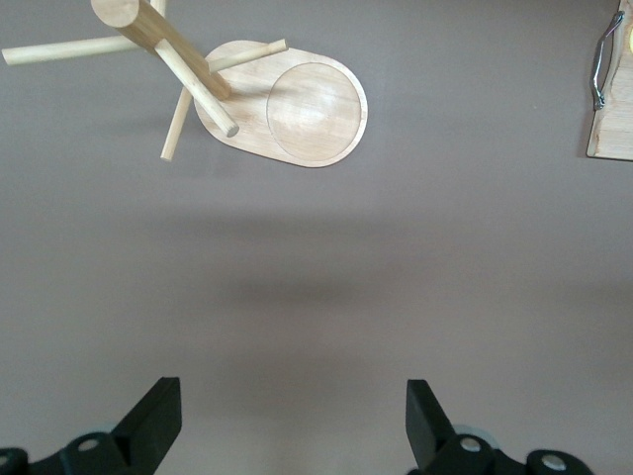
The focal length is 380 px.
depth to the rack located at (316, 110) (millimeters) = 484
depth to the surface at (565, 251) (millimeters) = 555
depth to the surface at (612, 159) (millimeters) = 528
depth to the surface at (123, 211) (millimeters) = 503
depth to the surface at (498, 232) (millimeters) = 542
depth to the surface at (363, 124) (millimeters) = 490
